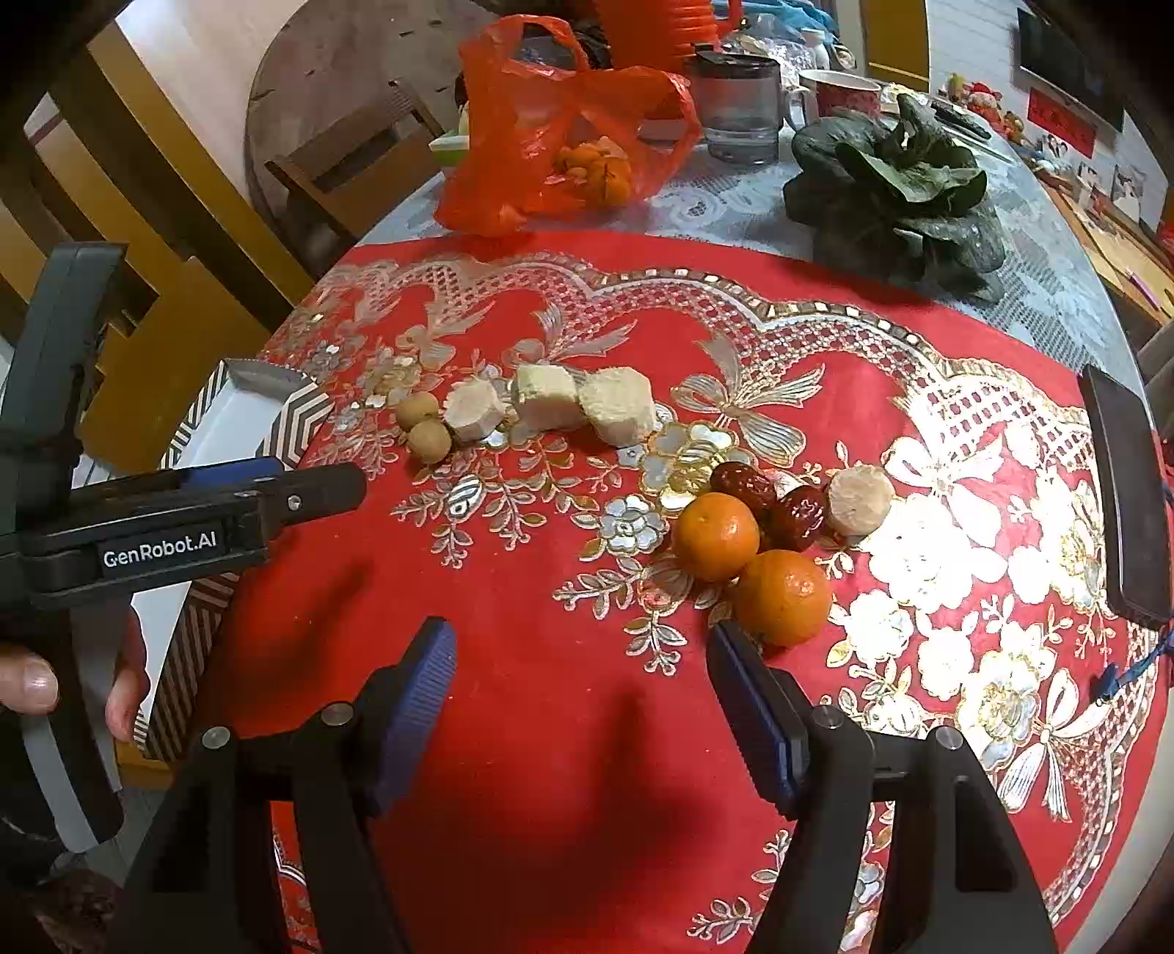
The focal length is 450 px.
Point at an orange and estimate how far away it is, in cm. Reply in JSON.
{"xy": [715, 531], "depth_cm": 15.1}
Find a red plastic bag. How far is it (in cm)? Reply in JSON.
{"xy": [507, 194], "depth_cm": 28.9}
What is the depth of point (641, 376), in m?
0.198
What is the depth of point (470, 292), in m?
0.298
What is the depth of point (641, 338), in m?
0.233
